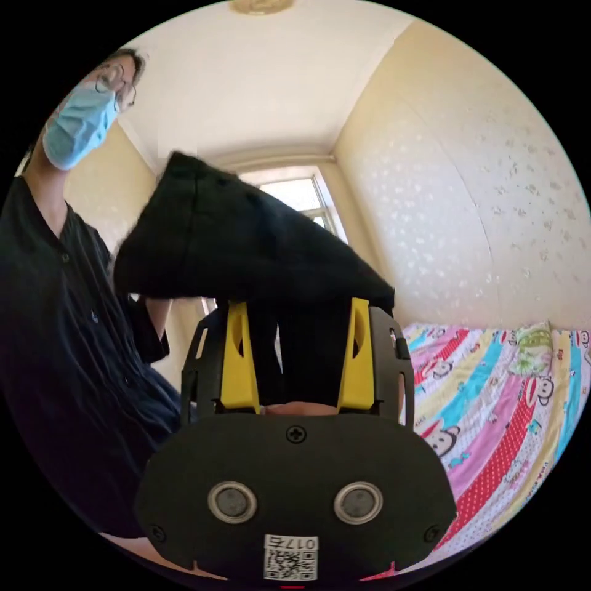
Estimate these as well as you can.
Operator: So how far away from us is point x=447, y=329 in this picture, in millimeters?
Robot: about 1158mm
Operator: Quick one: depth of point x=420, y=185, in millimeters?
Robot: about 1110mm
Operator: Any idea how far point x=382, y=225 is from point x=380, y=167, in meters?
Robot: about 0.692m
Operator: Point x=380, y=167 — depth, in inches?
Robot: about 57.0in
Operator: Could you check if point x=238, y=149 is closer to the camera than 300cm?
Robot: yes
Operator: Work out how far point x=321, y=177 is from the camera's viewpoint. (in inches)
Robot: about 82.1in
